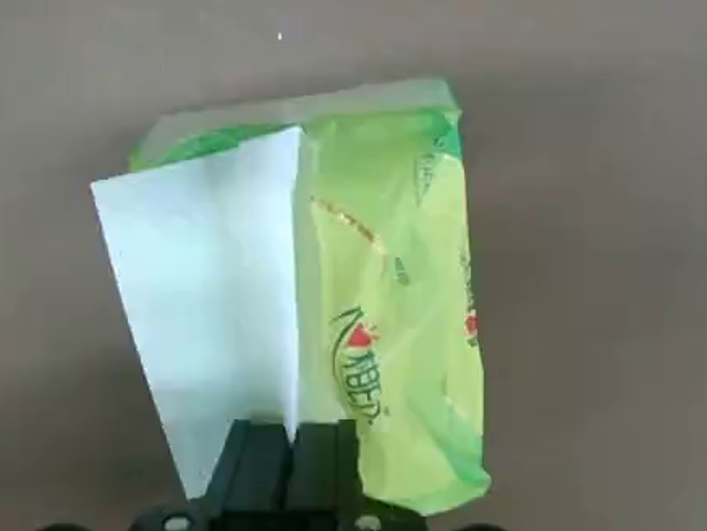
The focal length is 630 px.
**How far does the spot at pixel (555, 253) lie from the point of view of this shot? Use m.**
About 0.239 metres.

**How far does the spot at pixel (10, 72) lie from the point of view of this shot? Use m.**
About 0.208 metres.

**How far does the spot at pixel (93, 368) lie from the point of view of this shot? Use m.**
About 0.235 metres.

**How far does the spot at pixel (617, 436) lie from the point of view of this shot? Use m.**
About 0.260 metres.

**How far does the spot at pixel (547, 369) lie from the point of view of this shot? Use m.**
About 0.251 metres.

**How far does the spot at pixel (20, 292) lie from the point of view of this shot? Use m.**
About 0.226 metres.

